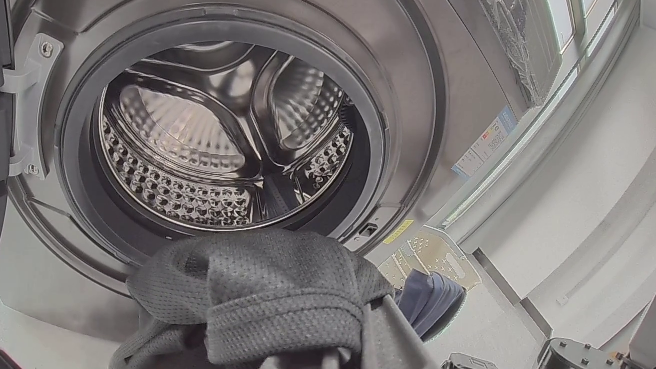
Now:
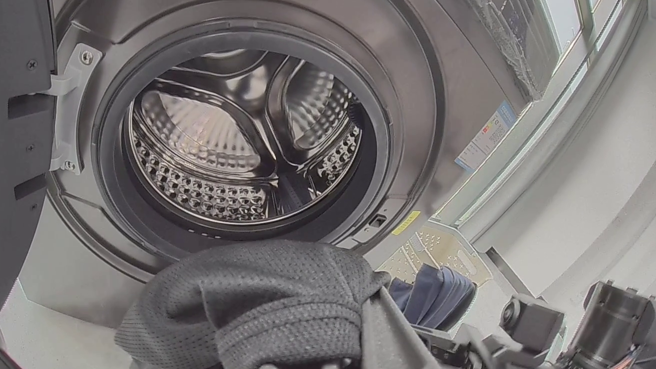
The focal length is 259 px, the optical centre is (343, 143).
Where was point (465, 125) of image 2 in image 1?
[464, 131]
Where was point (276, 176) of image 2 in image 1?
[261, 177]
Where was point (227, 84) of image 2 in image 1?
[211, 79]
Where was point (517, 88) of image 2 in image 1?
[520, 93]
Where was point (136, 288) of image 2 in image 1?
[111, 295]
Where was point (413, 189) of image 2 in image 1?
[406, 197]
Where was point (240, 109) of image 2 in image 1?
[224, 106]
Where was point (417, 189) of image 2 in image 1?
[411, 198]
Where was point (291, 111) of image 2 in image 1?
[278, 109]
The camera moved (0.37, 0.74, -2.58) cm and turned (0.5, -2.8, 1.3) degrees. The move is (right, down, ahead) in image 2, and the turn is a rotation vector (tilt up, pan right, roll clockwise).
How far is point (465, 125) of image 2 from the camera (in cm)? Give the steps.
Same point in image 1: (464, 131)
Lens distortion: too large to triangulate
Estimated depth ≈ 31.6 cm
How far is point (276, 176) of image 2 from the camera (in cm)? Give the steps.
Same point in image 1: (261, 177)
Lens distortion: small
Without the rotation = (261, 177) rotated by (-0.5, 2.8, -1.3) degrees = (275, 180)
Disparity in y = 180 - 176 = 4 px, too small to triangulate
Estimated depth ≈ 62.0 cm
